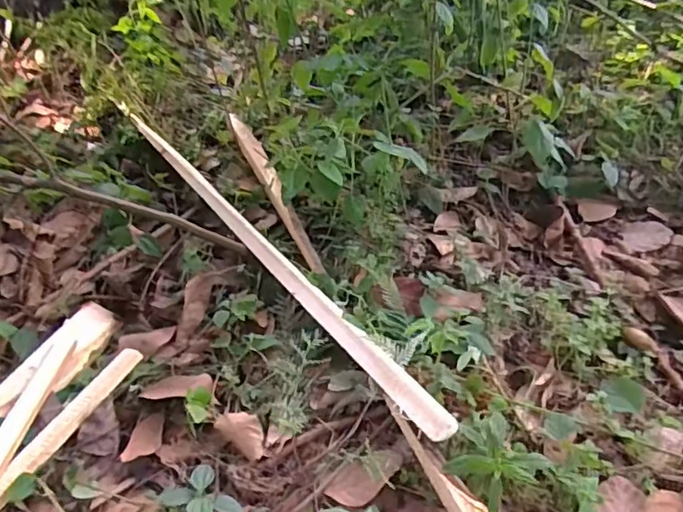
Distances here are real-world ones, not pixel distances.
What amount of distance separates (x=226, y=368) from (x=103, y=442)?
180mm

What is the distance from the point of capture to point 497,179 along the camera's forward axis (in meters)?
1.181

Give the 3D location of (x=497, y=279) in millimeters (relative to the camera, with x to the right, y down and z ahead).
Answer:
(249, 38, 932)

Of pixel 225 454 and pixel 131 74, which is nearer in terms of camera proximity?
pixel 225 454

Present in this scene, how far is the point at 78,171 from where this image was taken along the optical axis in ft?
3.650

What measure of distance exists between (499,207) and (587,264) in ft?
0.694

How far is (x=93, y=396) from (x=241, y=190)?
1.534 feet

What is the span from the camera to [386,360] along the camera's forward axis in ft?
2.367

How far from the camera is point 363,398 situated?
70.9cm

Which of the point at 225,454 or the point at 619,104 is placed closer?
the point at 225,454

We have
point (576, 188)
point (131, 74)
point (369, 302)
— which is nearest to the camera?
point (369, 302)

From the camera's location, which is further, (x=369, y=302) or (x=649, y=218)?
(x=649, y=218)

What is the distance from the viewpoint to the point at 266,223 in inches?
40.89

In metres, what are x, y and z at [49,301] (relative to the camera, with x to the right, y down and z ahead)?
(-0.455, 0.071, 0.913)

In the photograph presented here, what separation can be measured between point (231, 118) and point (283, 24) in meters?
0.268

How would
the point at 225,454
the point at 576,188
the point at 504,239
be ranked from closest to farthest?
the point at 225,454 < the point at 504,239 < the point at 576,188

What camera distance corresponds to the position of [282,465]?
2.326 feet

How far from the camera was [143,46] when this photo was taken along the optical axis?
1.378 meters

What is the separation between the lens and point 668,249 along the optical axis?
3.393 ft

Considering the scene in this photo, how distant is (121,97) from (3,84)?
1.382 feet

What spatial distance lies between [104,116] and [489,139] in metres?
0.936

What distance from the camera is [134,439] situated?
751 mm

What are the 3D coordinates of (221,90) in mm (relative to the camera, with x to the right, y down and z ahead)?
(-321, -444, 1569)
